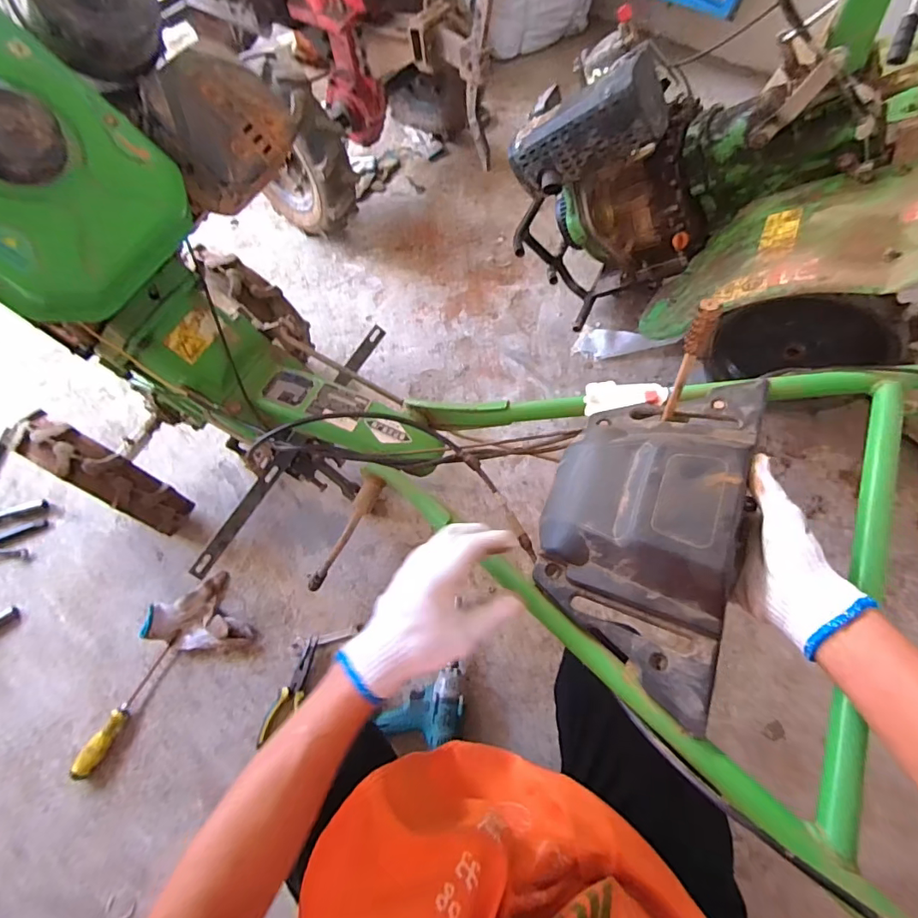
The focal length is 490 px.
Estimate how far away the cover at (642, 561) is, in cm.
50.2
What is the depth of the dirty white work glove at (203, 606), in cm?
95.1
